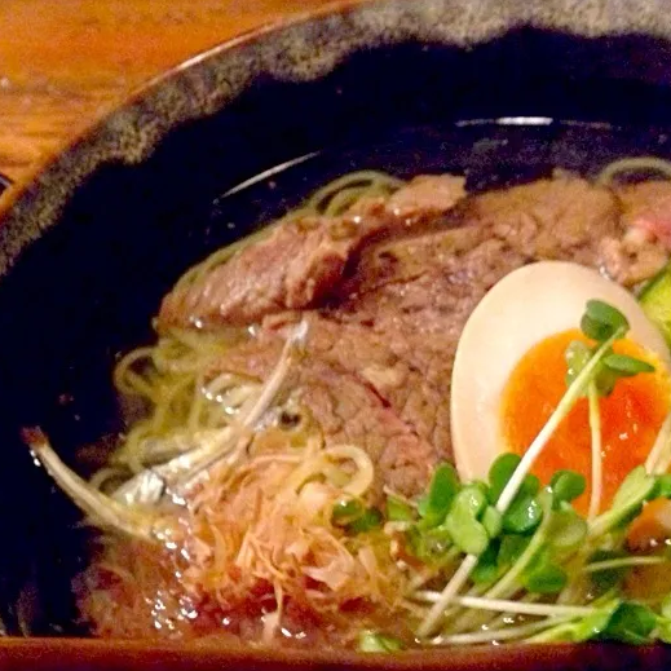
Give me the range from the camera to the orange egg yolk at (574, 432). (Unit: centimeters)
roughly 25.0 centimeters
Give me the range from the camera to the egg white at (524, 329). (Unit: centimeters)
roughly 26.1 centimeters
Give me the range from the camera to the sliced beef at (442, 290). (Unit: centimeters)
roughly 27.9 centimeters
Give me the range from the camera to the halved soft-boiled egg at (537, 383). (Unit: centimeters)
roughly 25.5 centimeters
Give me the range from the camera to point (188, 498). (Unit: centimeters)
roughly 26.5 centimeters
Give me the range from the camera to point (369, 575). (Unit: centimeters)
roughly 24.2 centimeters
